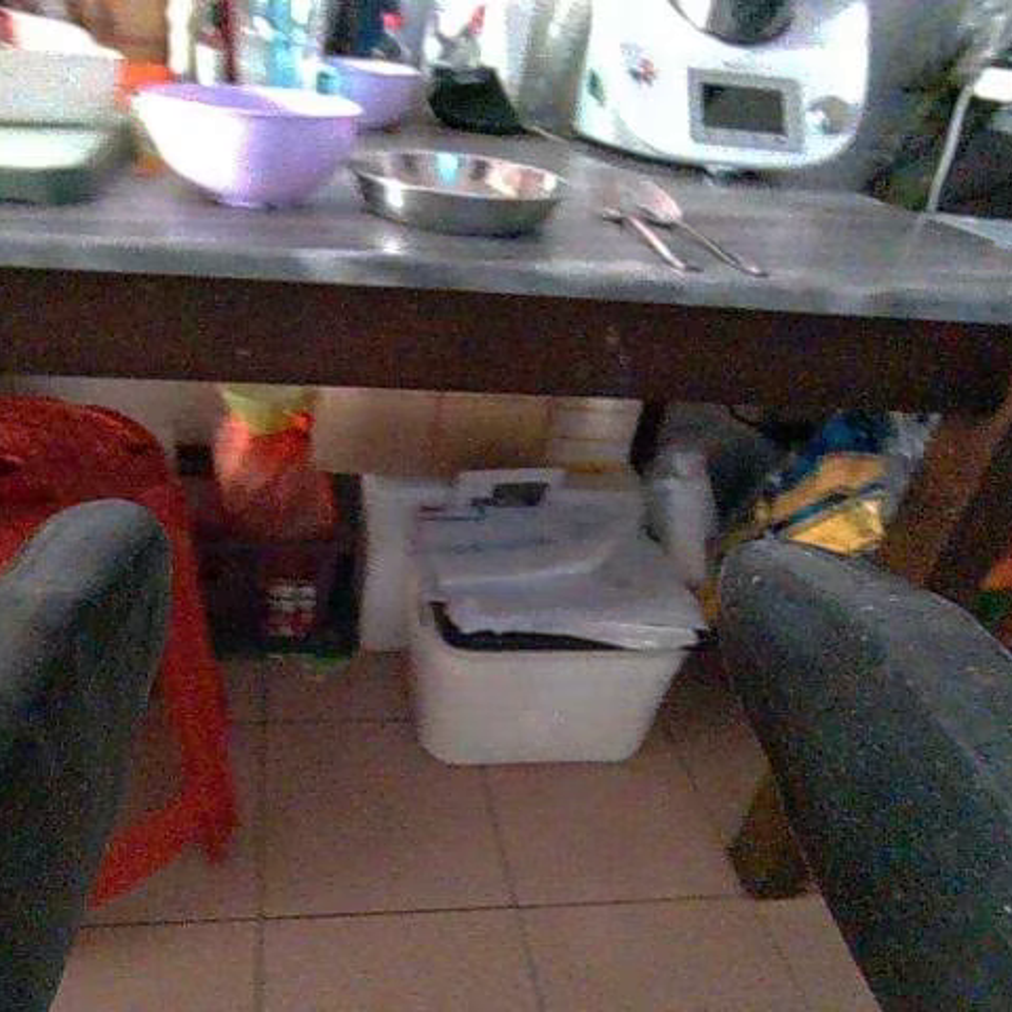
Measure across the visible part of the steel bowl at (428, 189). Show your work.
Actual size ≈ 13.0 cm
Endpoints: (359, 182), (556, 204)
Size in the image = √((556 − 359)² + (204 − 182)²) = 198 px
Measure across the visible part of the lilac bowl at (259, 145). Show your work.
Actual size ≈ 12.6 cm
Endpoints: (154, 145), (351, 145)
Size in the image = 351 − 154 = 197 px
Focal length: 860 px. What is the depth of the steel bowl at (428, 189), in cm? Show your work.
Depth = focal length × actual size / size in the image = 860 × 13.0 / 198 = 56.5 cm
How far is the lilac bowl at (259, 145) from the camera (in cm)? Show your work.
Depth = focal length × actual size / size in the image = 860 × 12.6 / 197 = 55.0 cm
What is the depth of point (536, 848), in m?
1.01
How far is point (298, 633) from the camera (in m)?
1.26
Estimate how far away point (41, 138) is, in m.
0.62
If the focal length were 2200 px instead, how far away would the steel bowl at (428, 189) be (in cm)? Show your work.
Depth = focal length × actual size / size in the image = 2200 × 13.0 / 198 = 144.4 cm
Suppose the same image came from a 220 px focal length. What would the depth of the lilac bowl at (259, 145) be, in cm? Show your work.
Depth = focal length × actual size / size in the image = 220 × 12.6 / 197 = 14.1 cm
